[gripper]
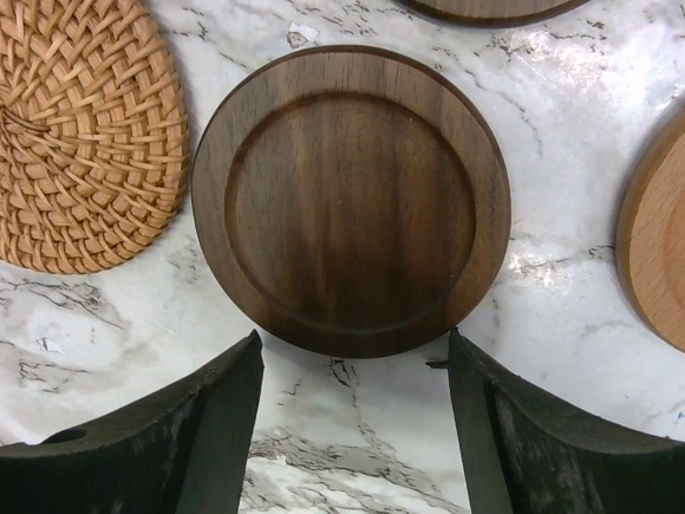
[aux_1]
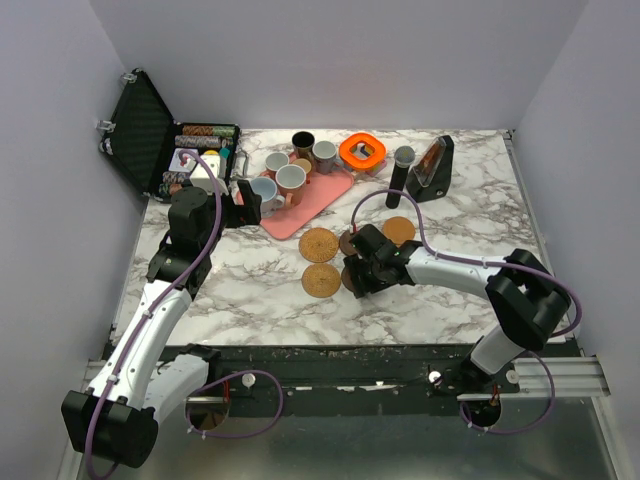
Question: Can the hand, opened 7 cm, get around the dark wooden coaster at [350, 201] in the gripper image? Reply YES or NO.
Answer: NO.

